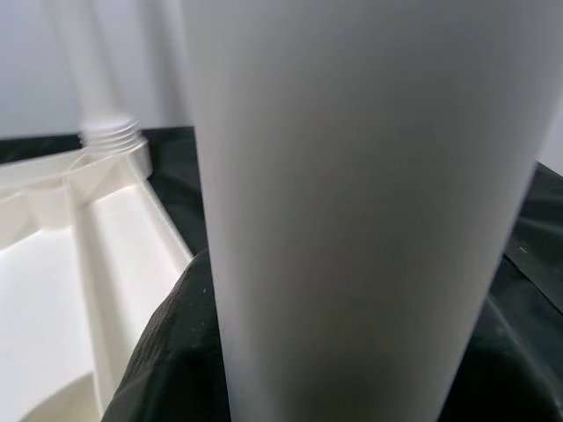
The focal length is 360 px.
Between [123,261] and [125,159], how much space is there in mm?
130

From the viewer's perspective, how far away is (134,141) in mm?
367

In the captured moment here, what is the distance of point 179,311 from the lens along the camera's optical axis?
6.1cm

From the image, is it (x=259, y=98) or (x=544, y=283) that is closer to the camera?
(x=259, y=98)

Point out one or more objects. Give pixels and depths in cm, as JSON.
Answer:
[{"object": "leg", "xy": [352, 211], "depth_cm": 4.7}]

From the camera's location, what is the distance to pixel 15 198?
289 millimetres

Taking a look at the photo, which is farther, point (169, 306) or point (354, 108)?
point (169, 306)

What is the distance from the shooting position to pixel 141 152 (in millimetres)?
374

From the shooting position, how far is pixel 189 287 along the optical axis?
6.4 cm

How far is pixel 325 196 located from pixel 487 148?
0.073ft

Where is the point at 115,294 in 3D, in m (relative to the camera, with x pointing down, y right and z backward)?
(0.057, -0.107, -0.230)

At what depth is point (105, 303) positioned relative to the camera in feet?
0.73

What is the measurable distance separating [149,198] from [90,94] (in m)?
0.11

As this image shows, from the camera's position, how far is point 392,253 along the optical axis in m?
0.05

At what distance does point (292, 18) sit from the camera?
39 millimetres

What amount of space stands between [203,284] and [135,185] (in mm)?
328

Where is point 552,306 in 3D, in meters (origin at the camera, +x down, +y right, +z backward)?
(0.063, 0.173, -0.225)
